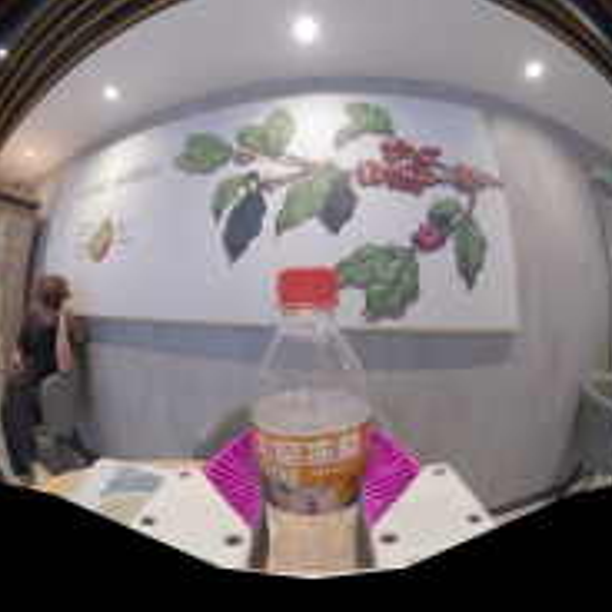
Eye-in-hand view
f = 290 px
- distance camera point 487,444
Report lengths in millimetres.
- About 1055 mm
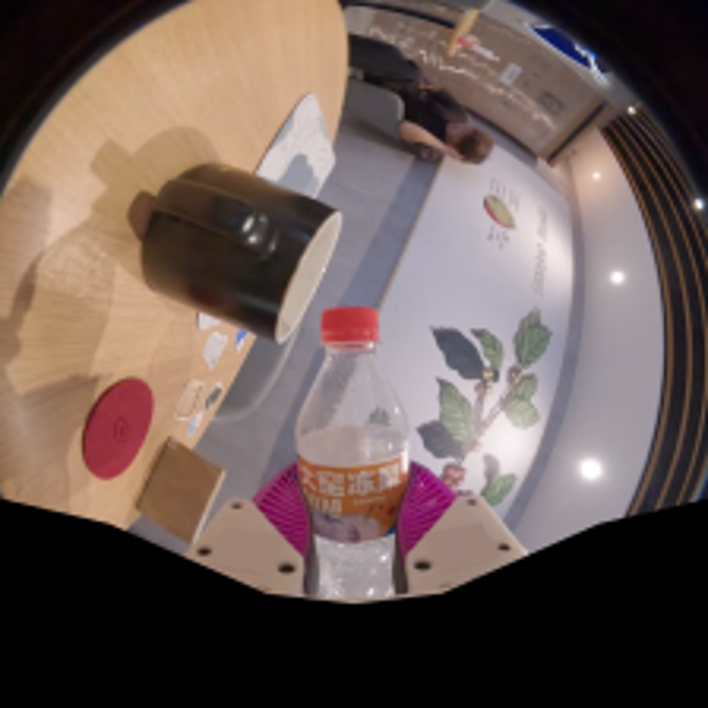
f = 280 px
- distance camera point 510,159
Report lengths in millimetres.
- About 1512 mm
